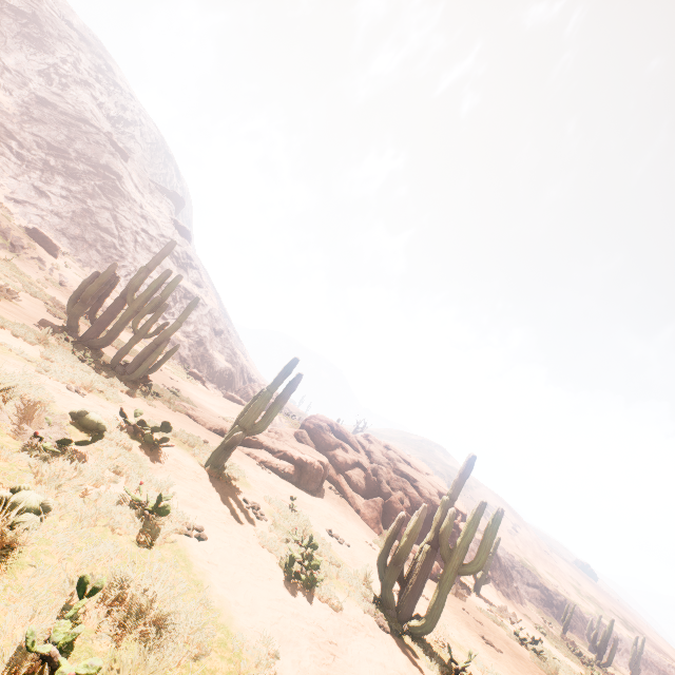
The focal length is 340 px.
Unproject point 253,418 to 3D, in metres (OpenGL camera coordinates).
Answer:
(-2.15, -2.07, -8.67)

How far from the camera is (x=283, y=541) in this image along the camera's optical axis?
702 centimetres

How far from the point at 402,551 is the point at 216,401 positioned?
732 inches

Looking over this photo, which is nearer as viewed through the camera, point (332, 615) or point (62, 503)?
point (62, 503)

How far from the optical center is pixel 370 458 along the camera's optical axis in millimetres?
21438

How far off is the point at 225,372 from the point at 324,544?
39667 mm

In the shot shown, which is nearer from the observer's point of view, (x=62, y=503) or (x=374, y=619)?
(x=62, y=503)

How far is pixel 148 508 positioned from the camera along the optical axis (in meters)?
4.34

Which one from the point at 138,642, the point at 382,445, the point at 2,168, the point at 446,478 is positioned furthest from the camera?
the point at 446,478

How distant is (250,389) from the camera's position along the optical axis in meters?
45.6

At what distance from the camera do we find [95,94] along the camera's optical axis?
6041 cm

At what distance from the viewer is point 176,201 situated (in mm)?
64750

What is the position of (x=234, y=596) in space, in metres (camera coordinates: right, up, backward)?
(-1.28, -3.23, -4.21)

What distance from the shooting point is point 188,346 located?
134 ft

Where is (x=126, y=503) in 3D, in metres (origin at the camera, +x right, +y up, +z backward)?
(-2.85, -2.24, -4.55)

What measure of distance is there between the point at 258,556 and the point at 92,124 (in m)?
69.7

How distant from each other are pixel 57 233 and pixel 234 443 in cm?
3841

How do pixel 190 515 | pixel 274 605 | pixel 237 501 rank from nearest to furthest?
pixel 274 605, pixel 190 515, pixel 237 501

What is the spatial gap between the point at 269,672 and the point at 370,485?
16.6 metres

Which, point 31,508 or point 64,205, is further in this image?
point 64,205

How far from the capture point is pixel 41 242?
78.9 feet

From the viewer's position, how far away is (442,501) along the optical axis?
7973mm

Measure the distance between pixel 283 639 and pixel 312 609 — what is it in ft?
4.53
